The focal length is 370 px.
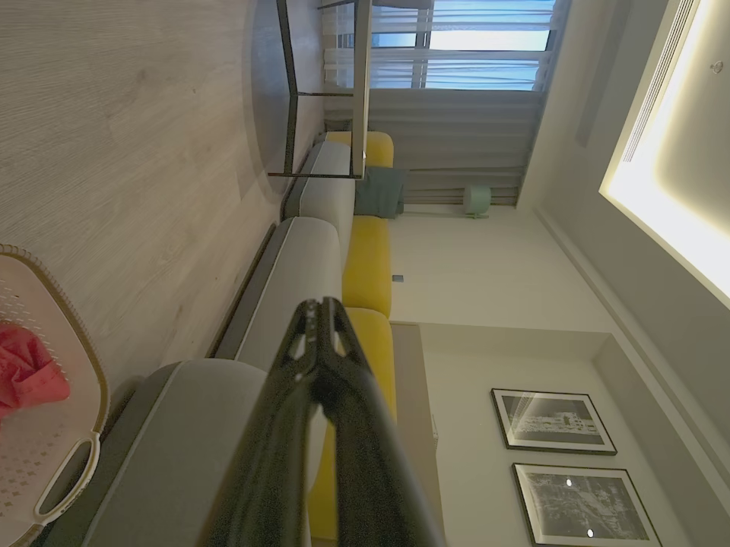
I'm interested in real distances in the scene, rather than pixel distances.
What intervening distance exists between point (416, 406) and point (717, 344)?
6.335 ft

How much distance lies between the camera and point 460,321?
9.588ft

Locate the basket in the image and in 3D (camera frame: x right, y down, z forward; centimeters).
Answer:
(50,425), at (-40.6, 19.9, 43.5)

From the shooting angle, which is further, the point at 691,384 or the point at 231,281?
the point at 691,384

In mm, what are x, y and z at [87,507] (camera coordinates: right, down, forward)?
(-414, 354, 510)

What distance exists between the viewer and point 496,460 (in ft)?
7.88

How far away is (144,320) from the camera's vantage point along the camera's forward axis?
79.3cm

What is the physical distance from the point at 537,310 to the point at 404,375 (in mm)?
1349

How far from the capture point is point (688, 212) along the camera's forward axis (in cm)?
276.8

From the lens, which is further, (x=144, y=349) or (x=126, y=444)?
(x=144, y=349)

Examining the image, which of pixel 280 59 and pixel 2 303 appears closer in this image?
pixel 2 303

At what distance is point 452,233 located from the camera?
4010 mm

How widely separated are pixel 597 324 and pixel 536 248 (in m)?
1.09

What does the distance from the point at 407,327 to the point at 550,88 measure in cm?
288.6

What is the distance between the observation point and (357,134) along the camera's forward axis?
172.7 cm

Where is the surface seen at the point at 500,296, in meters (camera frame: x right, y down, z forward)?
(1.119, 0.189, 3.213)

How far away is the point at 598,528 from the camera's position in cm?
209.4

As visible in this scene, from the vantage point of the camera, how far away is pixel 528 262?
3.67 metres
